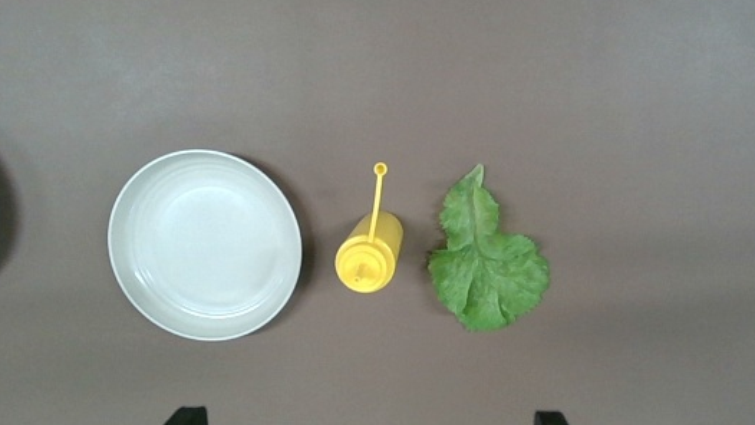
Query: Suppose the image is rotated so its right edge becomes the top edge. Would the yellow squeeze bottle seen at [369, 254] be below or above the leaf seen at [490, 276]?
A. below
B. above
Result: A. below
Query: If a vertical line is drawn on the image halfway between the leaf seen at [490, 276] and the yellow squeeze bottle seen at [369, 254], is the yellow squeeze bottle seen at [369, 254] to its right or left?
A. right
B. left
Result: B. left
